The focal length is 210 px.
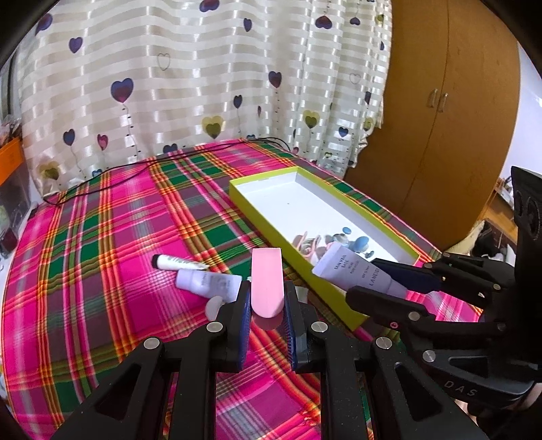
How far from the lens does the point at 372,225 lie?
0.301 metres

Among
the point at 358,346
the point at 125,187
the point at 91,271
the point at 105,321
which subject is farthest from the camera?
the point at 125,187

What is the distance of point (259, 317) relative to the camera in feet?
0.351

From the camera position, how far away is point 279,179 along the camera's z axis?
15.33 inches

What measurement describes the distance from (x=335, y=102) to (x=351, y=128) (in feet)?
0.492

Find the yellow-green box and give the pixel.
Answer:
(271,220)

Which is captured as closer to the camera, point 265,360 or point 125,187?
point 265,360

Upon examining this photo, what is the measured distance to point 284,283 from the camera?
0.119 meters

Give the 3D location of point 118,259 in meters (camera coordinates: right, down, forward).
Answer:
(-0.205, 0.036, 0.227)

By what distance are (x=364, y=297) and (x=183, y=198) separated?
1.063 feet

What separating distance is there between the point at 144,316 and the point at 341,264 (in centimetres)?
20.0

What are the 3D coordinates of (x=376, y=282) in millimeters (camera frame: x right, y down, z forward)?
(76, 35, 132)

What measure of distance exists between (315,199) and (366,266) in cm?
25.3

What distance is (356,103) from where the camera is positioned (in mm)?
735

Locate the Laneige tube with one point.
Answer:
(356, 270)

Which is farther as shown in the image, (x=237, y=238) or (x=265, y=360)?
(x=237, y=238)

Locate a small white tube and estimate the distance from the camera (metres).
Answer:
(176, 262), 0.219 metres

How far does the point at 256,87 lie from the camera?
0.572 meters

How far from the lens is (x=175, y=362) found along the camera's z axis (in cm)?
6.5

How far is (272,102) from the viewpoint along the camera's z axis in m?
0.649

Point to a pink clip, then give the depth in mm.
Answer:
(267, 281), 116 mm

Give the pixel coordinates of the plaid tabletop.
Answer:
(112, 237)
